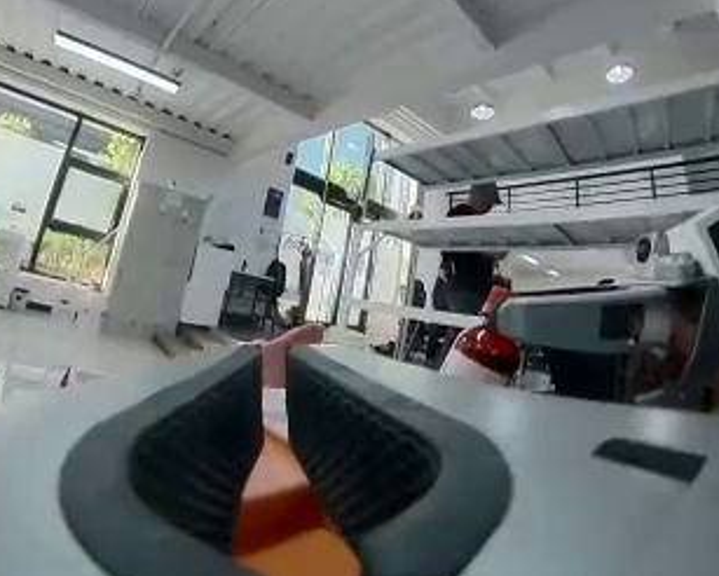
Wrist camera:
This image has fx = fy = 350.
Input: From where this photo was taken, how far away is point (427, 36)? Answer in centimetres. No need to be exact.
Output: 219 cm
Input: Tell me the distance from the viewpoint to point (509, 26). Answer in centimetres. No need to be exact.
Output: 199 cm
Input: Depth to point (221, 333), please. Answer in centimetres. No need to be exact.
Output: 443 cm
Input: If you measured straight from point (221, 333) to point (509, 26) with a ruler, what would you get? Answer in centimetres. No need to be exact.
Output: 442 cm
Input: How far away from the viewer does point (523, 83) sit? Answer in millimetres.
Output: 6398 mm
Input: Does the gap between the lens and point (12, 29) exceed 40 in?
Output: Yes
